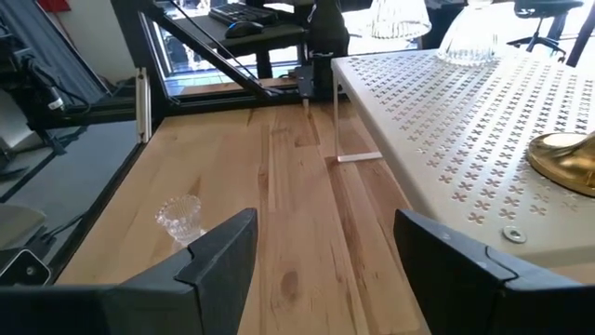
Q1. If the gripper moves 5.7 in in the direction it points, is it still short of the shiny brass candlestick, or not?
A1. Nope

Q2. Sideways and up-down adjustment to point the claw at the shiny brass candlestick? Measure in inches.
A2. Pointing the fingers straight at the shiny brass candlestick calls for a shift of 5.5 in to the right and 0.1 in up.

